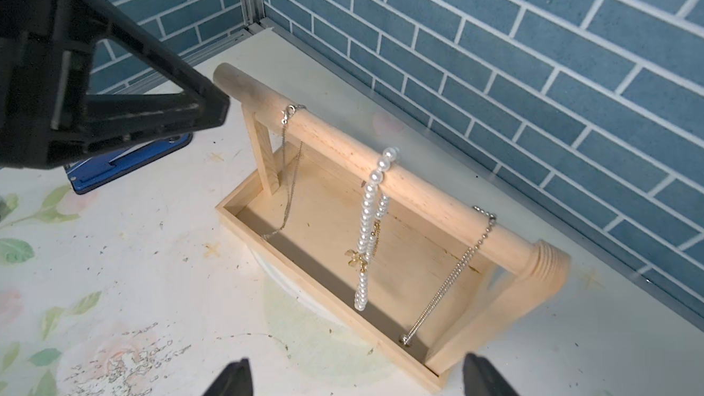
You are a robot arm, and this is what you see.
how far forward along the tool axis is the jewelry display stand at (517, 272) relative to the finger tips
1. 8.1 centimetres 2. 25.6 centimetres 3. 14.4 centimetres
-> 1. 8.1 centimetres
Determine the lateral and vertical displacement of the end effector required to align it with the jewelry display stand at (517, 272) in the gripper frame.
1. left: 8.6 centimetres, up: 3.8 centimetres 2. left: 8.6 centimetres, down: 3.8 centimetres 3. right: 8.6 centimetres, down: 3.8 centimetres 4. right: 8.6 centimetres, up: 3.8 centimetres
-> 3. right: 8.6 centimetres, down: 3.8 centimetres
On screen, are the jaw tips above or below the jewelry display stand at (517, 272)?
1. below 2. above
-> 1. below
